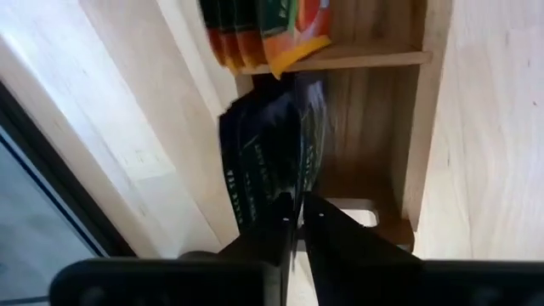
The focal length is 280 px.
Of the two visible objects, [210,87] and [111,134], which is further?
[111,134]

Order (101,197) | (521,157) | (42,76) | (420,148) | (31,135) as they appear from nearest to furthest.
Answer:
(420,148) → (521,157) → (42,76) → (31,135) → (101,197)

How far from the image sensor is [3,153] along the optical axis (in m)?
0.203

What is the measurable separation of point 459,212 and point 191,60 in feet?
0.625

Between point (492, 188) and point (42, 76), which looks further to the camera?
point (42, 76)

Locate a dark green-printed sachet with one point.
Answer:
(268, 153)

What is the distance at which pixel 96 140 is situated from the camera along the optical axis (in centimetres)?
20.3

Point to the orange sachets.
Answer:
(263, 30)

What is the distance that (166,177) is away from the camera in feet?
0.682

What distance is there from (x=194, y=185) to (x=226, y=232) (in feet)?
0.160

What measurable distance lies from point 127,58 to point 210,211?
4.77 inches

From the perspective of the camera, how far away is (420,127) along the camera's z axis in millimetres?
105

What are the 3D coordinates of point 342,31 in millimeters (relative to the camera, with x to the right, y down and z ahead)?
(33, -61, 135)

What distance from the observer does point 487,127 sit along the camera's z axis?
146 millimetres

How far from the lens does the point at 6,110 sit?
0.647 ft

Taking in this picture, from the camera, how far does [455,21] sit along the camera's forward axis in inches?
4.98

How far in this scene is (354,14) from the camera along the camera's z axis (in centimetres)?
13.1

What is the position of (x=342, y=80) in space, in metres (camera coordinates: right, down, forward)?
(0.036, -0.040, 0.145)

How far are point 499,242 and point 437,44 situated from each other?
0.159 m
